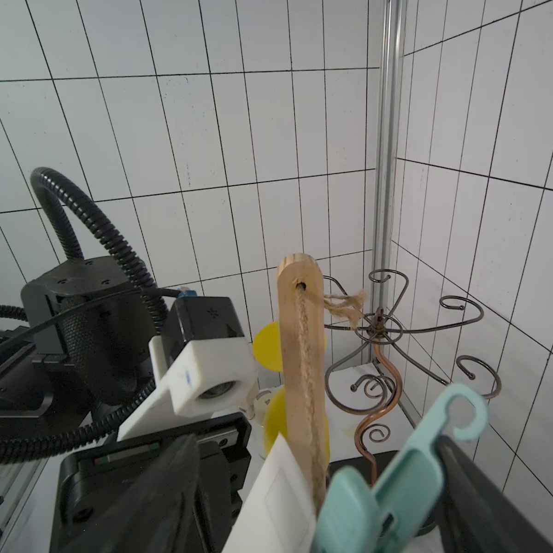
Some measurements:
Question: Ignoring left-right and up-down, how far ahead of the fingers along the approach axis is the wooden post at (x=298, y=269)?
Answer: 9.9 centimeters

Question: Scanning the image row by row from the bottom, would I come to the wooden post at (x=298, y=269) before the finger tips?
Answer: no

